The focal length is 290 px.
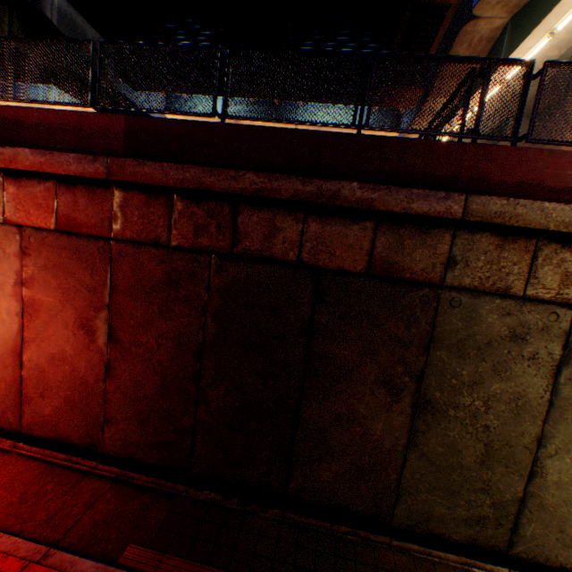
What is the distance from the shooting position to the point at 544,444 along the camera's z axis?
15.7 feet

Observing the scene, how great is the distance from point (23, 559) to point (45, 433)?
2.58 meters

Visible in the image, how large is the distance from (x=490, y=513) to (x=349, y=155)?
6.75 meters

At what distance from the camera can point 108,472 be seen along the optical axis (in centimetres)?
600

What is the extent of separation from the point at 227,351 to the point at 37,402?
4563 mm

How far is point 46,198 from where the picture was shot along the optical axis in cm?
558

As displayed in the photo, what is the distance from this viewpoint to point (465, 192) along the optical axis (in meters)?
4.66

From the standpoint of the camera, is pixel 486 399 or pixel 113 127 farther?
pixel 113 127

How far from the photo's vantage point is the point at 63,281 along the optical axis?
579cm

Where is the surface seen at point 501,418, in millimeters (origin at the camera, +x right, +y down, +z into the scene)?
(3653, 2246, 4840)

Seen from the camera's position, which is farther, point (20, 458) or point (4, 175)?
point (20, 458)

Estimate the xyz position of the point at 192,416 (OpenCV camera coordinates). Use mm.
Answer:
(-1870, 2622, 5727)

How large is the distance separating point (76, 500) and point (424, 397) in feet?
21.9

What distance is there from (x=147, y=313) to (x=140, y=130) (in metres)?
3.46

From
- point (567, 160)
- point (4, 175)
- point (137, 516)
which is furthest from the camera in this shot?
point (4, 175)

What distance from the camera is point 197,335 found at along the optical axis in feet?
18.1

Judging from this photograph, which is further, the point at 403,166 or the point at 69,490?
the point at 69,490

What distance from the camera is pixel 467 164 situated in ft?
15.1

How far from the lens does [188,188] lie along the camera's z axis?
195 inches

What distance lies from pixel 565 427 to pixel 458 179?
4.45m

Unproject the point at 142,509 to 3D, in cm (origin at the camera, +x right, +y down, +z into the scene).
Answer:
(-268, 418, 534)

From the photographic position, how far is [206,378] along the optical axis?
18.3ft

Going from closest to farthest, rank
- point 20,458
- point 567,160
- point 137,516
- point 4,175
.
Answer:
point 567,160 → point 137,516 → point 4,175 → point 20,458
